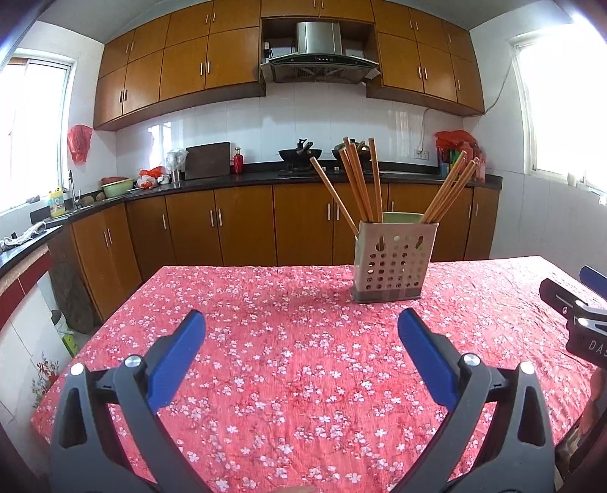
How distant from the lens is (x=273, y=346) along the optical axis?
29.1 centimetres

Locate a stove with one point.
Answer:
(299, 170)

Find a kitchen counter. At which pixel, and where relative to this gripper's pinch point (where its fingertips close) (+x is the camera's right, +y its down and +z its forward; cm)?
(228,180), offset (-48.9, -47.4, 130.4)

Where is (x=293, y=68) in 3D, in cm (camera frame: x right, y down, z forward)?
(-7.0, -130.1, 132.7)

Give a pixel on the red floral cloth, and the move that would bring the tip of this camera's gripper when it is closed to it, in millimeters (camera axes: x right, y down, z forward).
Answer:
(304, 364), offset (2, 108, 130)

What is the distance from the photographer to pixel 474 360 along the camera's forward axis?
0.06 meters

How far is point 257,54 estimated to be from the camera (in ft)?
4.04

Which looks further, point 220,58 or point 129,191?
point 129,191

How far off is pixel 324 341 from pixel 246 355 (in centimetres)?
10.6

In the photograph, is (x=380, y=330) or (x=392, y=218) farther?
(x=392, y=218)

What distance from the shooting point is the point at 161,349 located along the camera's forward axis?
0.240ft

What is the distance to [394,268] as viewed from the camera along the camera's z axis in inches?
14.14

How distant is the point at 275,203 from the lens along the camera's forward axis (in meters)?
1.44

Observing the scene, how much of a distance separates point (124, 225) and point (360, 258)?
1.75 metres

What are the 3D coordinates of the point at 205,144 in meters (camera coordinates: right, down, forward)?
(-0.855, -0.908, 1.781)

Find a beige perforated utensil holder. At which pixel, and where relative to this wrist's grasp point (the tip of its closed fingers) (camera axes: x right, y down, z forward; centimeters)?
(395, 262), offset (14.9, -1.1, 22.4)

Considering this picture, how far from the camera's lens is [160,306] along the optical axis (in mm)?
361

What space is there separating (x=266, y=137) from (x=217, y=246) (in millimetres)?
1006

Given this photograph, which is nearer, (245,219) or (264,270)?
(264,270)

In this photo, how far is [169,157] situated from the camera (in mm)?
1674

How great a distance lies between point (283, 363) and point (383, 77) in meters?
1.89
